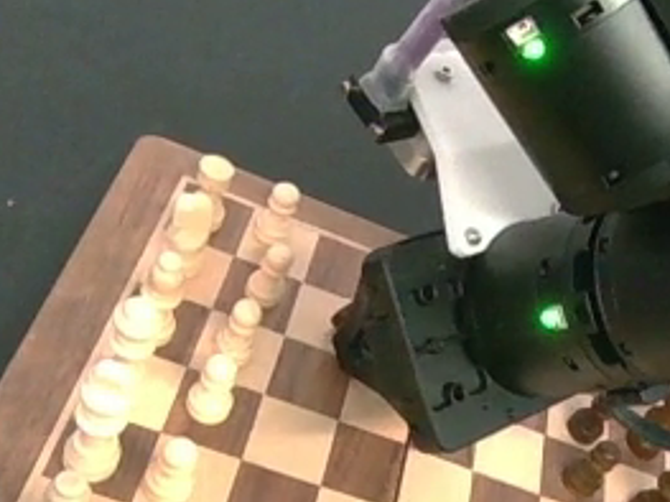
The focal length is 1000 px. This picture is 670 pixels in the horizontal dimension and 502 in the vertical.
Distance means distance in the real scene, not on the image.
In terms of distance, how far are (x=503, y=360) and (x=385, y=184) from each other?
0.23m

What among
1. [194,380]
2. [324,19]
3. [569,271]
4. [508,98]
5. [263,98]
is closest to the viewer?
[508,98]

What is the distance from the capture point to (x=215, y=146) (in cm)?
49.8

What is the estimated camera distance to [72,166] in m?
0.46

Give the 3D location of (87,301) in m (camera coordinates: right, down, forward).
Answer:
(-0.090, 0.020, 0.385)

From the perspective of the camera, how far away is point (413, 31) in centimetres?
31.4

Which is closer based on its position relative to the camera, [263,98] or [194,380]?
[194,380]

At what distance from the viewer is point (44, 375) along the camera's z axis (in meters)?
0.36

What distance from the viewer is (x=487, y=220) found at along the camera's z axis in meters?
0.31

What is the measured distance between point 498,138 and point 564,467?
16.2cm

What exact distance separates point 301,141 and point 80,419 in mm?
240

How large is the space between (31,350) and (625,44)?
0.787 feet

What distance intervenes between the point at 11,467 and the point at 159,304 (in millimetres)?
74

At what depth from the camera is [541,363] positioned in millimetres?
288

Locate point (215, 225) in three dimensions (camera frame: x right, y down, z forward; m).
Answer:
(-0.048, -0.010, 0.424)

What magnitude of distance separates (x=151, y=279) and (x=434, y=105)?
12.4 centimetres

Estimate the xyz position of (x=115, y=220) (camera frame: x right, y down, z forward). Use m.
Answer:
(-0.086, -0.011, 0.416)

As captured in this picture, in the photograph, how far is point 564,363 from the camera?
11.12 inches

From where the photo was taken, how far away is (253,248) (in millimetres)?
428

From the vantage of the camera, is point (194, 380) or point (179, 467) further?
point (194, 380)

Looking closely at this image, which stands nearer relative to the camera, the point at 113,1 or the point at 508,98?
the point at 508,98

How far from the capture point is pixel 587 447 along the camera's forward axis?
413mm

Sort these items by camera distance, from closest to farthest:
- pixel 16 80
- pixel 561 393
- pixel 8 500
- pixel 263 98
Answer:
pixel 561 393 → pixel 8 500 → pixel 16 80 → pixel 263 98
